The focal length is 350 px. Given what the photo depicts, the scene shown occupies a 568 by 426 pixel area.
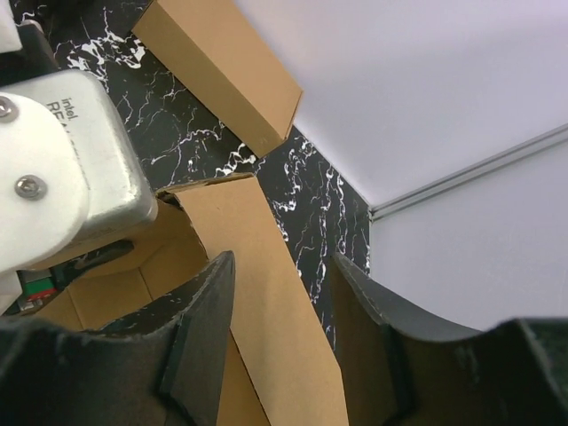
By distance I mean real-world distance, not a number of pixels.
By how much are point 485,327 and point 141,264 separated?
1.807 feet

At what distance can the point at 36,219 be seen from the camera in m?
0.08

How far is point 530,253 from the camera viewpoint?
59.7 centimetres

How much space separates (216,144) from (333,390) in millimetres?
409

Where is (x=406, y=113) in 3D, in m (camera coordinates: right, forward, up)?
(0.245, 0.710, 0.212)

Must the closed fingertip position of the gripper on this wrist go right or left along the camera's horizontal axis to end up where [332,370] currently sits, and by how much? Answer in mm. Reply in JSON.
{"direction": "right", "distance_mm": 27}

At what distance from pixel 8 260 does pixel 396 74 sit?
0.70 meters

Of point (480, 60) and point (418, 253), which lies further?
point (418, 253)

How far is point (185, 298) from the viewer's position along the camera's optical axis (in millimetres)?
95

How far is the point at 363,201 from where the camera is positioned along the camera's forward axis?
85.2cm

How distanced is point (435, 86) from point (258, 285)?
63.4 centimetres

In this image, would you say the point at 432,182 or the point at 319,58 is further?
the point at 432,182

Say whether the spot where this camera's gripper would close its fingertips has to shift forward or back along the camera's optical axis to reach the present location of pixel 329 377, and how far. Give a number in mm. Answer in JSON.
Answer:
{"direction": "forward", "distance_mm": 46}

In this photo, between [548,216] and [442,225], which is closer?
[548,216]

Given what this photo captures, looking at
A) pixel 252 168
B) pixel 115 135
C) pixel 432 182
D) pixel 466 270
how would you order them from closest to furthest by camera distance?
pixel 115 135, pixel 252 168, pixel 466 270, pixel 432 182

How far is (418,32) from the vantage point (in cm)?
59.4

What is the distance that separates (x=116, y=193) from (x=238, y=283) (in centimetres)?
9.3

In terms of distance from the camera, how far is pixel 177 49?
0.48 m

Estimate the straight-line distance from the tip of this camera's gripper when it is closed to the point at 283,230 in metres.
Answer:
0.42

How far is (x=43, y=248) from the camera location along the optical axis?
0.252 ft

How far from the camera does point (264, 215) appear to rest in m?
0.20

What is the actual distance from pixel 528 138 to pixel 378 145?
0.995 ft

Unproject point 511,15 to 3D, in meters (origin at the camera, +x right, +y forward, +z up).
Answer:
(0.362, 0.556, 0.325)

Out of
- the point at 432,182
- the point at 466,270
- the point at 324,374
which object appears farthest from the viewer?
the point at 432,182

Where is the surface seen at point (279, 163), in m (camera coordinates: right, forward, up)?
(-0.015, 0.628, 0.096)

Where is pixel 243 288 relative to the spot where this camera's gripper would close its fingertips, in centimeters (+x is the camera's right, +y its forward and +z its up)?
(-2.0, 2.0, -1.6)

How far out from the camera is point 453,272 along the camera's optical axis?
67.3cm
